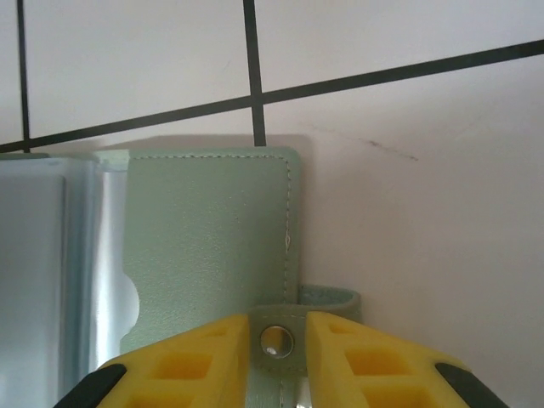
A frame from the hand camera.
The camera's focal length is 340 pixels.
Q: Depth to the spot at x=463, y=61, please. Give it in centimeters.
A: 9.6 cm.
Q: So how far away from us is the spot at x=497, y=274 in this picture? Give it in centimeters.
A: 9.2 cm.
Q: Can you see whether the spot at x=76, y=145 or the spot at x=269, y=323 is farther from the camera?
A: The spot at x=76, y=145.
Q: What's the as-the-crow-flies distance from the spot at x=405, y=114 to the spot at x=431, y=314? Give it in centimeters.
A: 5.9 cm.
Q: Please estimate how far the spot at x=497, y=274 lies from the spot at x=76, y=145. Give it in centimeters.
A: 15.2 cm.
